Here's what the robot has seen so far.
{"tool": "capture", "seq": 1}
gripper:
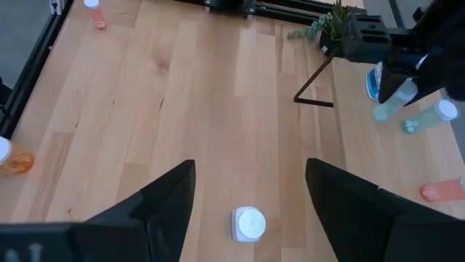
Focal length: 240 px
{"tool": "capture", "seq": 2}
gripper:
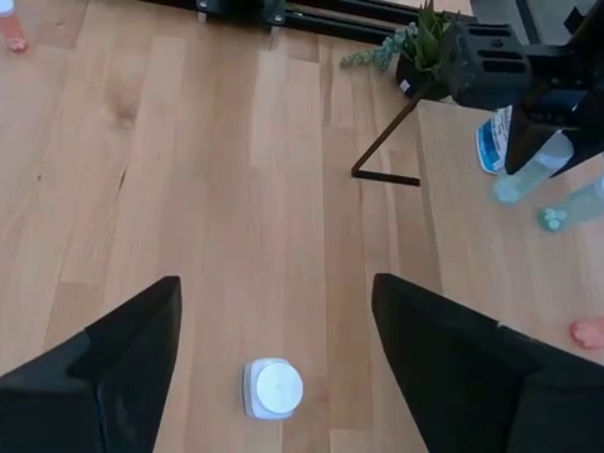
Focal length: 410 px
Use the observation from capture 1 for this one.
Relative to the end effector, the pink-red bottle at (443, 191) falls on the right.
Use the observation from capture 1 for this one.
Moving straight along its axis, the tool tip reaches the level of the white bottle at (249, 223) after 16.1 centimeters.
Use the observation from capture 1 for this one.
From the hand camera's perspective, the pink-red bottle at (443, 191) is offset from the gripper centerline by 11.9 centimeters down.
